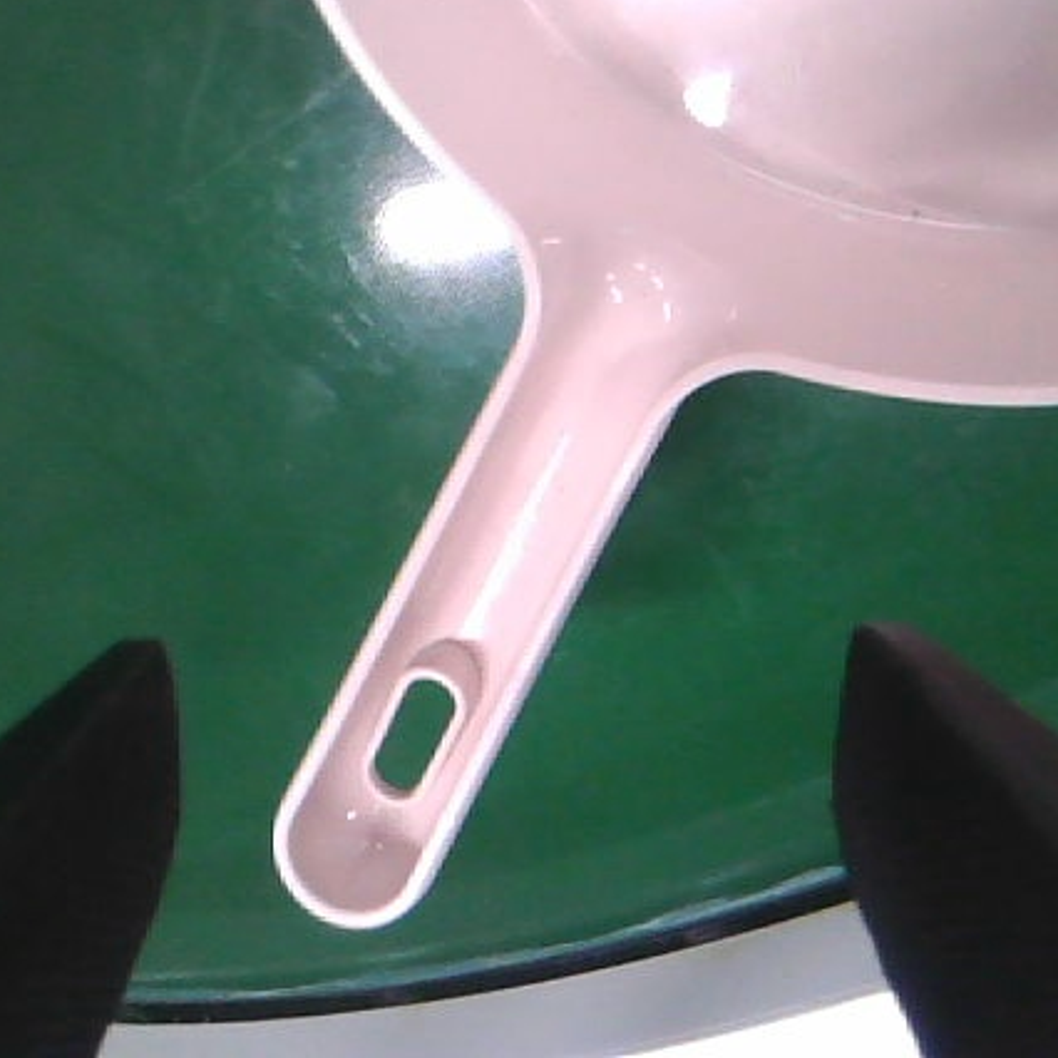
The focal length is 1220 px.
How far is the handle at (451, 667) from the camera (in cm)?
21.4
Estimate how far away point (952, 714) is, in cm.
10.2
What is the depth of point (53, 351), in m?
0.329
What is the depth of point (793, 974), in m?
0.285
